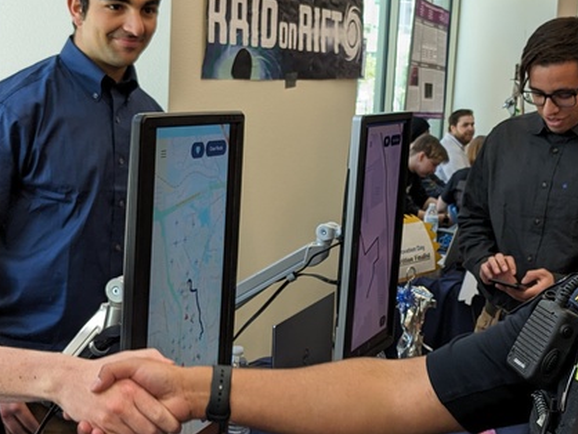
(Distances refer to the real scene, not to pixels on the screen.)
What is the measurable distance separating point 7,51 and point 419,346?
5.55 ft

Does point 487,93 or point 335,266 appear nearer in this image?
point 335,266

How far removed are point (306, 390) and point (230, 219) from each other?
303 millimetres

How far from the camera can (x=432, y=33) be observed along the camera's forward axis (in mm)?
6924

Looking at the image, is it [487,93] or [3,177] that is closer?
[3,177]

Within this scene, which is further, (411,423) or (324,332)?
(324,332)

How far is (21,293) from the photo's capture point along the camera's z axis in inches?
91.2

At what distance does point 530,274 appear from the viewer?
2.59m

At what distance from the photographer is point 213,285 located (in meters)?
1.23

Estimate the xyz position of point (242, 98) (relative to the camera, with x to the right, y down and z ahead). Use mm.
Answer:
(-167, -432, 3447)

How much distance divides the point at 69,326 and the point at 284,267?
3.10ft

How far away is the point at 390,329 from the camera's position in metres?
1.95

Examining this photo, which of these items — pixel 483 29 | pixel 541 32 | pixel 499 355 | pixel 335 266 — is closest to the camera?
pixel 499 355

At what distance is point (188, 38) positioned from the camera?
10.2 ft

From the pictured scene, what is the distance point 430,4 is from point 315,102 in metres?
3.14

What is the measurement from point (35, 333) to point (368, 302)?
3.08 feet

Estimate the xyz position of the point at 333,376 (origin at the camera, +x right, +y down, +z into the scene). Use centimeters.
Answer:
(7, 24, 141)

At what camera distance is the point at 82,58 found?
7.91 feet

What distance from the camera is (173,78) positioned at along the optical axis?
10.0 feet

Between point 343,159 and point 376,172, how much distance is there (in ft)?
8.67

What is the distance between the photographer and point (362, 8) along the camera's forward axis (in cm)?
440

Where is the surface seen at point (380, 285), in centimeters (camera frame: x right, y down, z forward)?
(18, 14, 187)

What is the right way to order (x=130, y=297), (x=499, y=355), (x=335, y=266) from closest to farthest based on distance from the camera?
1. (x=130, y=297)
2. (x=499, y=355)
3. (x=335, y=266)
